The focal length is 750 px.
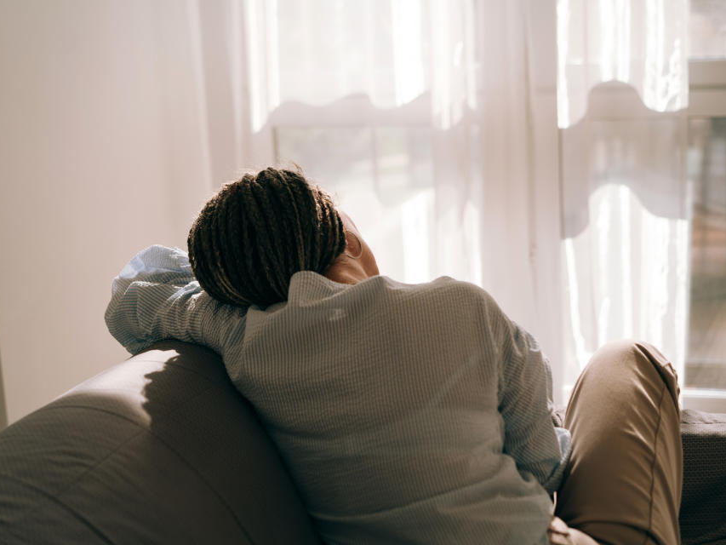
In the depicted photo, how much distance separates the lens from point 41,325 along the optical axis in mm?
1668

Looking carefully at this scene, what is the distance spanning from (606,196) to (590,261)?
0.19 metres

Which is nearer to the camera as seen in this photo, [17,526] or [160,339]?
[17,526]

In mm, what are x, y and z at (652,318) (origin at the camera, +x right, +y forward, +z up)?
(813, 2084, -128)

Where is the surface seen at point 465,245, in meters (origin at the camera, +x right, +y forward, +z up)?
(0.29, 2.13, 0.08)

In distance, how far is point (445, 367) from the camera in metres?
0.91

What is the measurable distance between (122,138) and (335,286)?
1262 mm

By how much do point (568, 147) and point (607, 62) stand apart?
0.80 feet

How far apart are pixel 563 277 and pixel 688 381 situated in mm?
509

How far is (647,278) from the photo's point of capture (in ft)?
6.79

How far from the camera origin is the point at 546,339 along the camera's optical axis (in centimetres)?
213

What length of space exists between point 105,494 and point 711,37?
76.7 inches

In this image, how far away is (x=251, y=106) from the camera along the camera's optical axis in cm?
221

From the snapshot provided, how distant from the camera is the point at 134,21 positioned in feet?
6.84

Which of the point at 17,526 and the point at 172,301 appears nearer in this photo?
the point at 17,526

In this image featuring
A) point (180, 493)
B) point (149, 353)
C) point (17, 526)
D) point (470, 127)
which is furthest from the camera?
point (470, 127)

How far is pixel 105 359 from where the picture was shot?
1.91 metres

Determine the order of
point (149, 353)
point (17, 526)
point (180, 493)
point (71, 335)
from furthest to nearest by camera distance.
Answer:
point (71, 335) → point (149, 353) → point (180, 493) → point (17, 526)

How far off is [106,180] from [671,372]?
55.6 inches

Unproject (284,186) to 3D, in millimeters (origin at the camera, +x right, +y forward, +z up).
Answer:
(-104, 997, 114)

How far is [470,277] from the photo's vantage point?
84.5 inches

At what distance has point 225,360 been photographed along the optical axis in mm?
1024

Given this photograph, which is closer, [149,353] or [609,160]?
[149,353]
